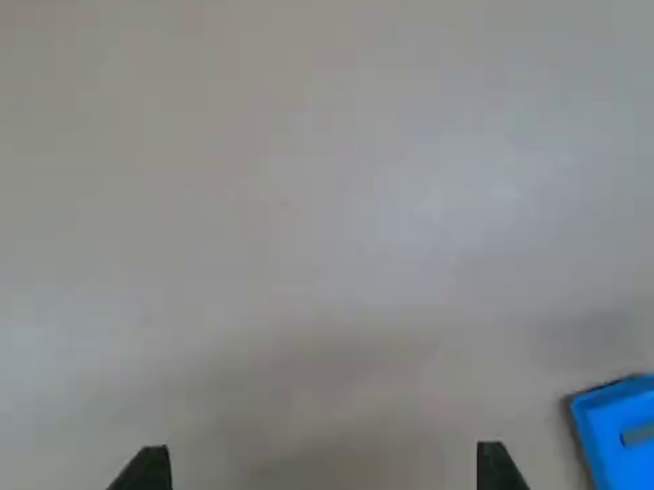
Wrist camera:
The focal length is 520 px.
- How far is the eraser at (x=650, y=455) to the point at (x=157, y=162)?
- roughly 0.328 metres
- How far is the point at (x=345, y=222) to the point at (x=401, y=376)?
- roughly 0.099 metres
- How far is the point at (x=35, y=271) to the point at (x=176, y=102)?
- roughly 0.138 metres
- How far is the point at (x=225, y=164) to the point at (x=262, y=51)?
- roughly 0.073 metres
